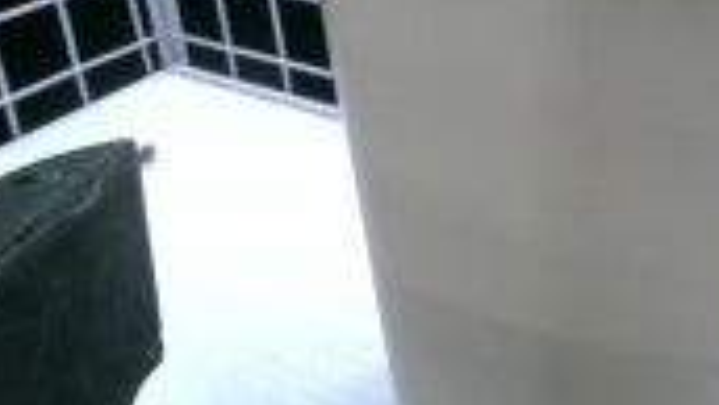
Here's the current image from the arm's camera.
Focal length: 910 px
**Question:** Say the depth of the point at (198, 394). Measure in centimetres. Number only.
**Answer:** 19.4

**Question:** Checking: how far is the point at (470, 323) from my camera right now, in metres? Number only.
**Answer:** 0.134

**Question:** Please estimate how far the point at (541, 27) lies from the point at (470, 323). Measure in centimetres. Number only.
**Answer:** 5.0

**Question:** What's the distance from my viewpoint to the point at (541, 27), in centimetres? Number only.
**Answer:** 10.1

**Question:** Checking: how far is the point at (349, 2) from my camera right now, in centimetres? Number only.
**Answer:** 11.7

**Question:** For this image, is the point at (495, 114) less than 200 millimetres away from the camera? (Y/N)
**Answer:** Y

